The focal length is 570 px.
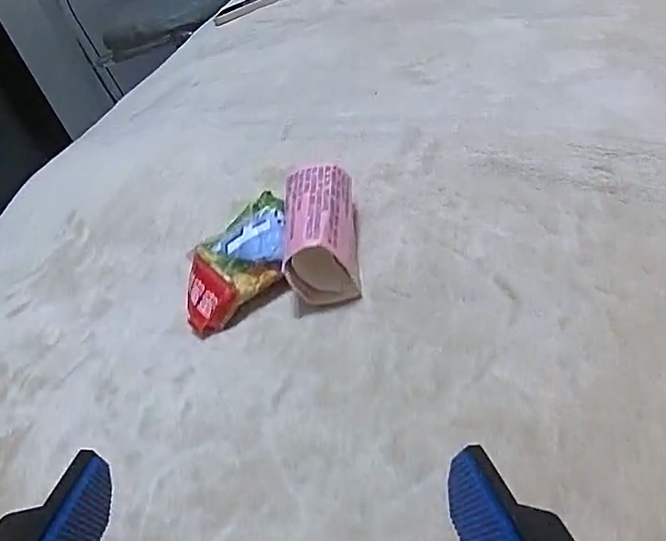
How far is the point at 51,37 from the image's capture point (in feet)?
5.01

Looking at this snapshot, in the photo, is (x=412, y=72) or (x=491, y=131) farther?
(x=412, y=72)

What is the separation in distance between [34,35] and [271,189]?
160.6 centimetres

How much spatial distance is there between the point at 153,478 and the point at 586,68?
0.34 metres

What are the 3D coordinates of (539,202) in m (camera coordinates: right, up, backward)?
(0.097, 0.033, -0.251)

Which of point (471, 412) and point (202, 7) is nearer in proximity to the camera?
point (471, 412)

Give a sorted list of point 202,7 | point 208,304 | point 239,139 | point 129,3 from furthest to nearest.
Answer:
point 129,3
point 202,7
point 239,139
point 208,304

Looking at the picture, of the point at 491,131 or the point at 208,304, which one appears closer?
the point at 208,304

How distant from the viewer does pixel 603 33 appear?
0.35 m

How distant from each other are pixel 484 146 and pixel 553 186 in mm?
49

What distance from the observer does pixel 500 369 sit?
0.20m

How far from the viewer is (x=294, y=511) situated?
0.605 feet

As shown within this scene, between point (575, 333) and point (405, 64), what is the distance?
0.26 metres

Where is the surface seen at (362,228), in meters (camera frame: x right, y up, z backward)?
(0.015, 0.020, -0.275)

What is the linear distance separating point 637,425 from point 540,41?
0.977ft

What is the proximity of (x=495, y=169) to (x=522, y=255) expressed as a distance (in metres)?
0.06

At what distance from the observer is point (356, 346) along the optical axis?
22.8 centimetres

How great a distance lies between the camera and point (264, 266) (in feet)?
0.84

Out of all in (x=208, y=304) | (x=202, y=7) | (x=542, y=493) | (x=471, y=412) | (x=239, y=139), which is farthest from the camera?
(x=202, y=7)

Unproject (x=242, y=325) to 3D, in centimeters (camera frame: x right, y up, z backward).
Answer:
(-4.1, -2.5, -25.6)

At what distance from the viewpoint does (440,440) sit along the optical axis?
189 millimetres

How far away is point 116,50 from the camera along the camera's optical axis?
1300 millimetres

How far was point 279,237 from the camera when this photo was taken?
0.26 m
